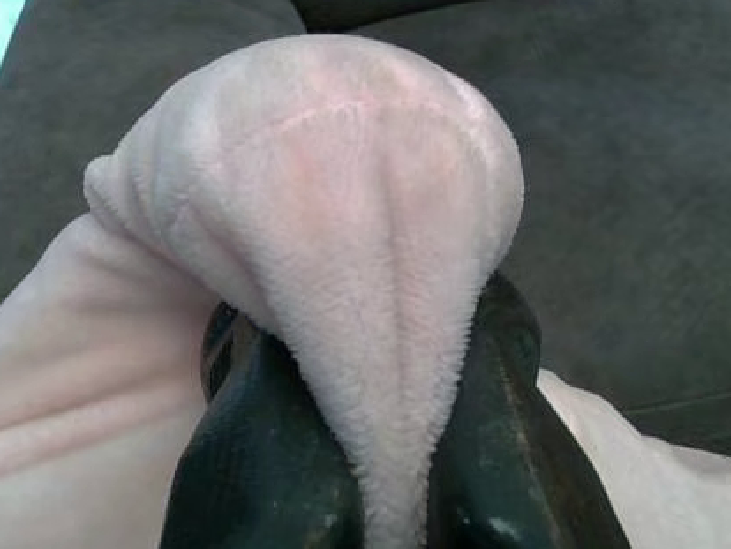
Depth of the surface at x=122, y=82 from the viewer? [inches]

18 inches

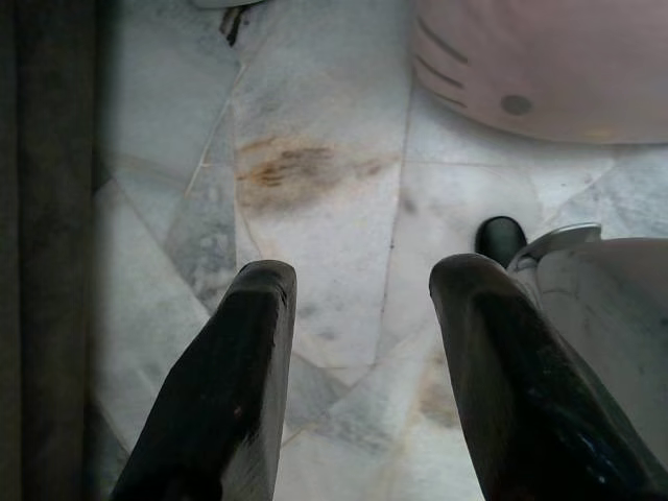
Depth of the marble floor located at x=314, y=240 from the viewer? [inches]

26 inches

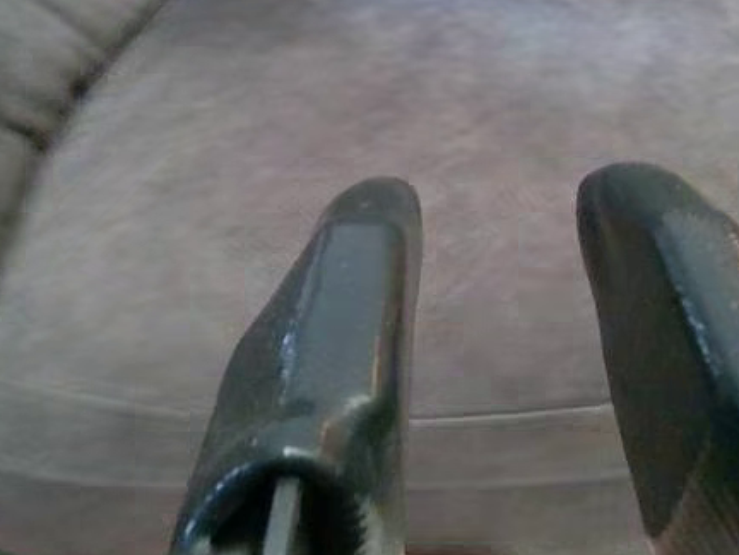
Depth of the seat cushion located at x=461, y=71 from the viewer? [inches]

14 inches

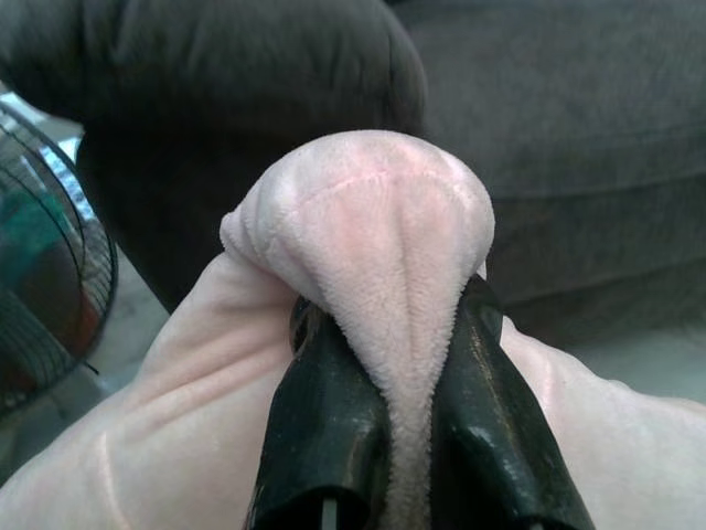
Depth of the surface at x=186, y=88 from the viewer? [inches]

10 inches

